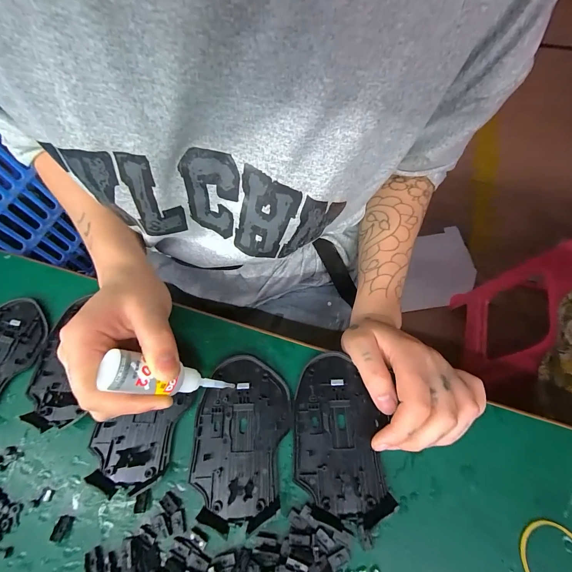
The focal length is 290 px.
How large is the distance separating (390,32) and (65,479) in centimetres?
36.0

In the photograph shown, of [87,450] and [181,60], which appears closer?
[181,60]

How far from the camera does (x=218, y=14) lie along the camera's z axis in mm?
131

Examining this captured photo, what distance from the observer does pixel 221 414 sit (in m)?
0.232

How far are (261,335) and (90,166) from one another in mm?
180

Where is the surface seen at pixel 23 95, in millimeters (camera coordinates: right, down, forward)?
(-150, -109, 166)

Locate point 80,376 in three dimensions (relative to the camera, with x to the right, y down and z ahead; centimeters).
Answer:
(-11.9, 5.3, 16.9)

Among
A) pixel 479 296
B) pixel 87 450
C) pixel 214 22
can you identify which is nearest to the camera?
pixel 214 22

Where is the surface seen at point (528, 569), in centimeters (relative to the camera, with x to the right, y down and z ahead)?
(15.4, 18.0, 18.4)

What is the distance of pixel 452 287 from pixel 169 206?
119.4 cm

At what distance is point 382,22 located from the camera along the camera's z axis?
0.145m

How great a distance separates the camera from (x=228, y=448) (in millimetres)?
221

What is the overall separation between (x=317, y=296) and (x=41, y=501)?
0.331 meters

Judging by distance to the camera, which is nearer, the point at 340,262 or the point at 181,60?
the point at 181,60

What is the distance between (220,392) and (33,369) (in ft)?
0.563

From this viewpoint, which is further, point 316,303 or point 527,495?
point 316,303

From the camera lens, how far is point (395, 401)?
216 mm

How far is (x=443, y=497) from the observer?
0.662 ft

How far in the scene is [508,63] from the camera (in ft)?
0.611

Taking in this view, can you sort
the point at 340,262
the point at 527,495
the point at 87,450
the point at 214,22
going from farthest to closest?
1. the point at 340,262
2. the point at 87,450
3. the point at 527,495
4. the point at 214,22

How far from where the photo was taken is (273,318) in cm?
39.8

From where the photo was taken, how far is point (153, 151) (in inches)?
7.15

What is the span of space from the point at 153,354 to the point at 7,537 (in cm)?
18.2
